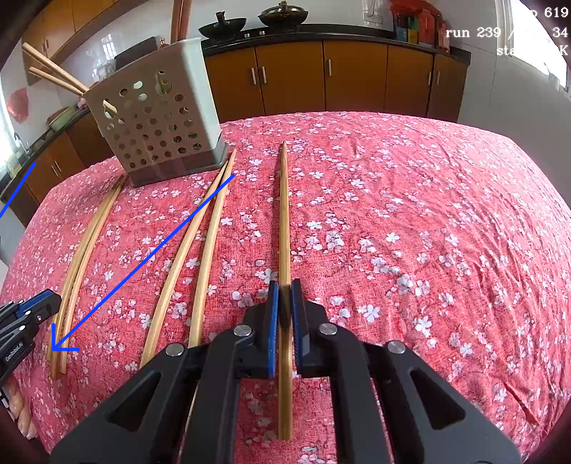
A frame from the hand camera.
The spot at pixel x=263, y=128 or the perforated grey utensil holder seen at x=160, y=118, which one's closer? the perforated grey utensil holder seen at x=160, y=118
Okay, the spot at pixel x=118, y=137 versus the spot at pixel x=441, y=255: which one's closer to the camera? the spot at pixel x=441, y=255
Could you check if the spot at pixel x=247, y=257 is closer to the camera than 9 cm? nope
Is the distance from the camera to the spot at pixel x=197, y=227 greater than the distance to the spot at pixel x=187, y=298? yep
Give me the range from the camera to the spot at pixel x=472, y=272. 11.5 cm
